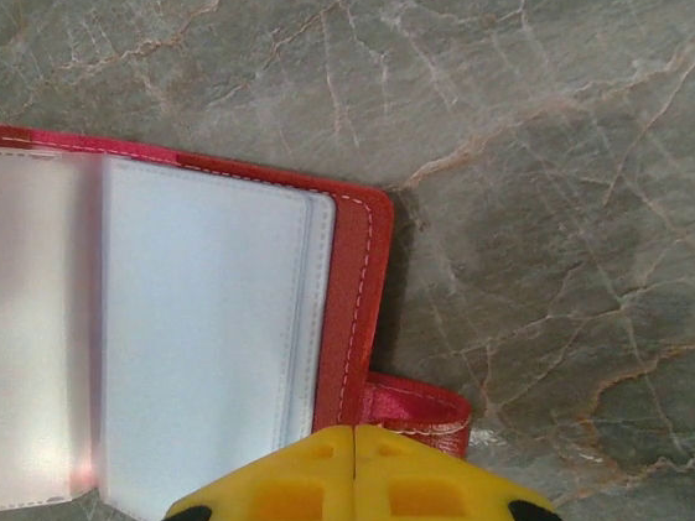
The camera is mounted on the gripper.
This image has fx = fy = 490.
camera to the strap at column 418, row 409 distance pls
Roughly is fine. 11 cm
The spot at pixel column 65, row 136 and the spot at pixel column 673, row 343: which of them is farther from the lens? the spot at pixel column 65, row 136
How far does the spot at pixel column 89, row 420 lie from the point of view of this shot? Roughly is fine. 13 cm
